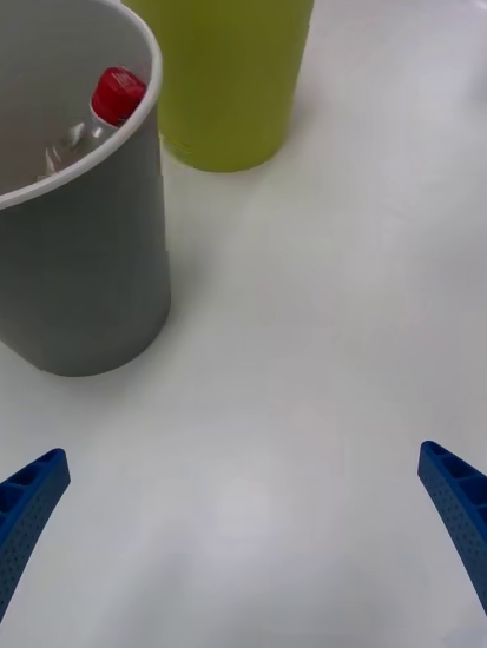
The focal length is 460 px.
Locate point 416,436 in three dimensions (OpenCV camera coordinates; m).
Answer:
(0.144, 0.093, 0.380)

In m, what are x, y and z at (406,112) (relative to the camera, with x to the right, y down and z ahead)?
(0.206, -0.267, 0.582)

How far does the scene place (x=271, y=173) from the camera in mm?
530

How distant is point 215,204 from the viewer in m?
0.507

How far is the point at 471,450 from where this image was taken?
0.375 m

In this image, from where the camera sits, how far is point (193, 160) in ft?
1.721

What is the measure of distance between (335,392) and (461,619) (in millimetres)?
183

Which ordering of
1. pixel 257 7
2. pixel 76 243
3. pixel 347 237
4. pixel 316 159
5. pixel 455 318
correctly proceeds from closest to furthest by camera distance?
1. pixel 76 243
2. pixel 257 7
3. pixel 455 318
4. pixel 347 237
5. pixel 316 159

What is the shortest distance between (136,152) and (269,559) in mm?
288

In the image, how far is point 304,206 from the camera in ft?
1.658

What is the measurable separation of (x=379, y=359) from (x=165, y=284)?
0.658 ft

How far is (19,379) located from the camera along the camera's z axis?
0.405 meters

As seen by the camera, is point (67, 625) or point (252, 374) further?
point (252, 374)

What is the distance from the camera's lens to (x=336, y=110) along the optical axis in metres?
0.585

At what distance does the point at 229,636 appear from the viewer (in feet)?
1.026

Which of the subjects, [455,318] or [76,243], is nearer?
[76,243]

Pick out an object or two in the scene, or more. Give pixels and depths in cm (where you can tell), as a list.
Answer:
- bottle (96, 119)
- gray bin (74, 245): 25.4 cm
- green bin (231, 57): 41.0 cm

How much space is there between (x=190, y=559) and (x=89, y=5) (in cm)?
38.4
